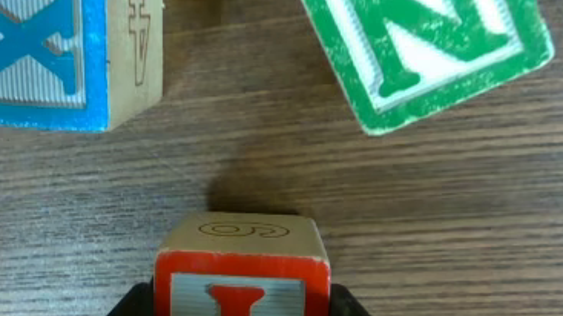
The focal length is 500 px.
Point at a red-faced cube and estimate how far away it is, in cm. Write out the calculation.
Location: (243, 270)
Opposite edges: (155, 307), (326, 309)
Size in the image = √((326 − 155)² + (309 − 307)²) = 171 px
Real size ≈ 2.9 cm
Distance = focal length × real size ÷ size in the image = 500 × 2.9 ÷ 171 = 8.5 cm
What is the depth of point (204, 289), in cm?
8.3
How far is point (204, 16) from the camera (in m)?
0.108
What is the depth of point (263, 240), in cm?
9.2
